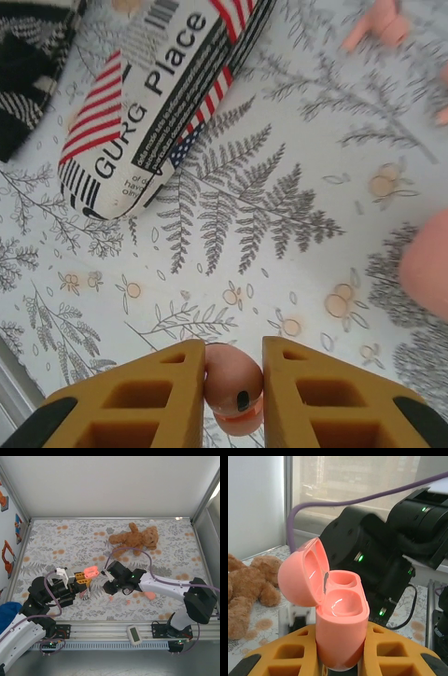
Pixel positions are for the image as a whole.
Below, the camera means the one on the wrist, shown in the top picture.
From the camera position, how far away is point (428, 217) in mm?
163

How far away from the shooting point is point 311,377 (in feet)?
0.233

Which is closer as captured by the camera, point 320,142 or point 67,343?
point 320,142

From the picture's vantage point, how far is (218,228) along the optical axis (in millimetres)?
194

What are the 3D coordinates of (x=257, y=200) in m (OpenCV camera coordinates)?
(0.017, -0.012, 0.189)

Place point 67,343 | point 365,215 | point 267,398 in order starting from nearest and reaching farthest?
point 267,398, point 365,215, point 67,343

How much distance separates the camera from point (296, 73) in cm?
18.6

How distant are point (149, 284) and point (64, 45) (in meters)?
0.154

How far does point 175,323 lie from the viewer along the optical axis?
0.198 meters

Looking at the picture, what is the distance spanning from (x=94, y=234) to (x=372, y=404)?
0.616 feet

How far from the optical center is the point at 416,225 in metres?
0.165

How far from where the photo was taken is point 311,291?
0.177m

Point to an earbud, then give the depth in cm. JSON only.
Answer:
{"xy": [233, 381], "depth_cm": 8.4}

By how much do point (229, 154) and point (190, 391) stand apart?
0.145 metres

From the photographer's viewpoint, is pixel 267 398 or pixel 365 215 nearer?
pixel 267 398

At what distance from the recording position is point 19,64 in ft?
0.757

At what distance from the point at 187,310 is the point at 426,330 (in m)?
0.115

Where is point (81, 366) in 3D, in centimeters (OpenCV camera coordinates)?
(-8.3, 8.3, 21.5)
